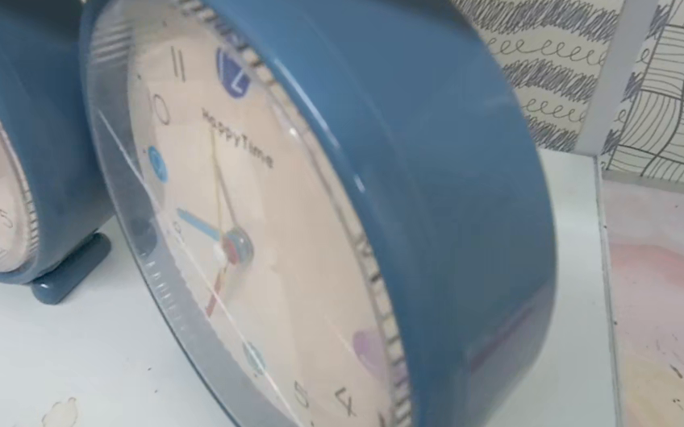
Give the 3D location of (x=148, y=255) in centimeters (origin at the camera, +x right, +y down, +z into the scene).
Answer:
(-6.1, 1.2, 16.4)

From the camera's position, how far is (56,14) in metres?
0.14

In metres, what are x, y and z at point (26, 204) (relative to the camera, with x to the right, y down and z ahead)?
(-0.092, -0.003, 0.149)

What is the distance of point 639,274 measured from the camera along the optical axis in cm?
43.9

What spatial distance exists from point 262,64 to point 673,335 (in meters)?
0.41

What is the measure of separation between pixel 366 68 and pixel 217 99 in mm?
44

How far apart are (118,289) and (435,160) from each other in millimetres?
159

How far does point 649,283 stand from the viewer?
1.418 ft

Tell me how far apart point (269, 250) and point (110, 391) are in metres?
0.09

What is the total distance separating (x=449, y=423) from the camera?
0.284 feet

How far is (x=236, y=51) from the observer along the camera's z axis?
77 millimetres

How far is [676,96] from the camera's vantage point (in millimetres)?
498

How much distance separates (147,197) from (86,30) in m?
0.05

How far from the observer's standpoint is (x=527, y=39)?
502 millimetres

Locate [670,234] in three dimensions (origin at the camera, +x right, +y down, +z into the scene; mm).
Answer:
(267, 16, 472)

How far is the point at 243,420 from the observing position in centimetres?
15.5

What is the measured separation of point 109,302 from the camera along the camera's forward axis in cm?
19.5

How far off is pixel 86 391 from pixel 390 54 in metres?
0.15
